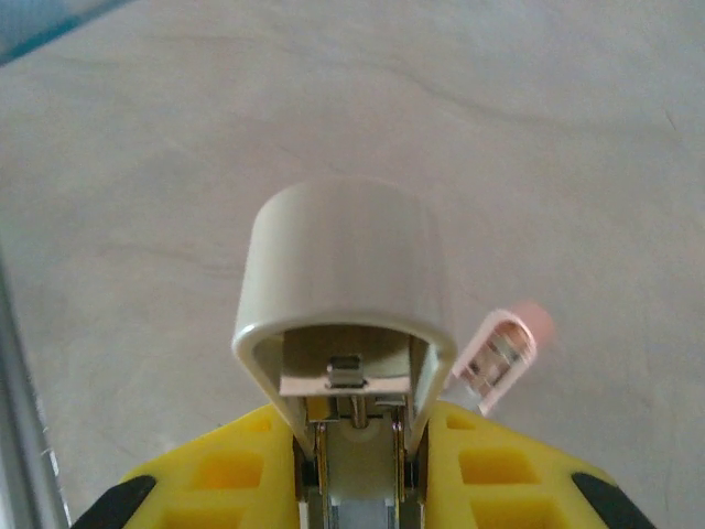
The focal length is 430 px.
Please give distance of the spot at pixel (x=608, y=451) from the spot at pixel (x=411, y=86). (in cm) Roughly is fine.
29 centimetres.

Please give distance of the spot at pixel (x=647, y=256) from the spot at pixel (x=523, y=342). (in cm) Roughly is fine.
14 centimetres.

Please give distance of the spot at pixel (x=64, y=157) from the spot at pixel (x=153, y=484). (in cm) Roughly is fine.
41 centimetres.

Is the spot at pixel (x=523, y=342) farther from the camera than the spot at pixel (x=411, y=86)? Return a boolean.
False

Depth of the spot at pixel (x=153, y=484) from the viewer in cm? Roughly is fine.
6 centimetres.

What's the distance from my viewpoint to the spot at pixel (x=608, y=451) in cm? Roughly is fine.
21 centimetres.

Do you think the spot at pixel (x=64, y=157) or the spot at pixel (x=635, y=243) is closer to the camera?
The spot at pixel (x=635, y=243).

